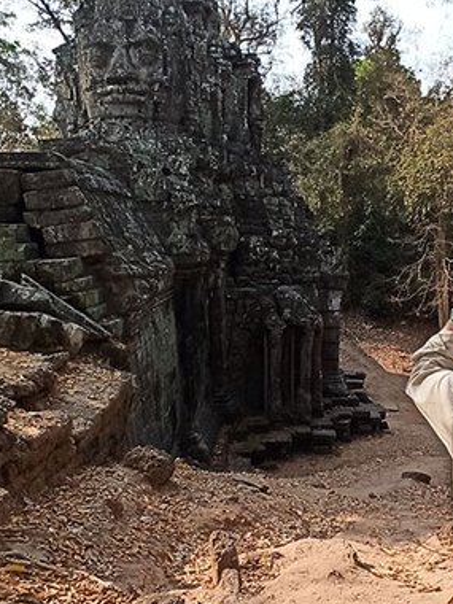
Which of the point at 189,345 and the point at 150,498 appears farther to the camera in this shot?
the point at 189,345

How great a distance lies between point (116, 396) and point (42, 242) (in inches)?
83.1

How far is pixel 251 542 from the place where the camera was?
13.4 feet

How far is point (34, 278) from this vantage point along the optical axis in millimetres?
6351

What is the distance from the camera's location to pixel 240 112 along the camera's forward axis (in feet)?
46.5

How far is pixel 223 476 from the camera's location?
5768 mm

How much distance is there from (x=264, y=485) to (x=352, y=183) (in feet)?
54.1

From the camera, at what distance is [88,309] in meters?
6.45

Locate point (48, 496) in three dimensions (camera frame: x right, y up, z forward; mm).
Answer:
(-1026, -1142, 3825)

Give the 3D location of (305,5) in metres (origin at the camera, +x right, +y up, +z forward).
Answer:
(3.06, 11.06, 25.18)

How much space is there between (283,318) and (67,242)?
204 inches

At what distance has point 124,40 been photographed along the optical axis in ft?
39.9

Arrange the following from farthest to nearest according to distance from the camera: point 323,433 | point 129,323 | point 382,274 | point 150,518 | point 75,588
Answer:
1. point 382,274
2. point 323,433
3. point 129,323
4. point 150,518
5. point 75,588

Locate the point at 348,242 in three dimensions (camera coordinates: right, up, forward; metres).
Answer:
(4.04, 1.90, 21.29)

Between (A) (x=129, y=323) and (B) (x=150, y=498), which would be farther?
(A) (x=129, y=323)

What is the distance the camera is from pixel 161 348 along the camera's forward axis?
8.40 meters

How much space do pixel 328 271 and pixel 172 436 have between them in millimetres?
5068

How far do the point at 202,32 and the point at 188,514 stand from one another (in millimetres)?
11641

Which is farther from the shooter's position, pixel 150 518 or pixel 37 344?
pixel 37 344

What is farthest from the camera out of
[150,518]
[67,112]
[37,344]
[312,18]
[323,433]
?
[312,18]

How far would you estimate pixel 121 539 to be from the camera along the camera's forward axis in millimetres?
3664

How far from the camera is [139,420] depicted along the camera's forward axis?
22.7 feet

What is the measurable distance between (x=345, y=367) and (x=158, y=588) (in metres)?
13.1
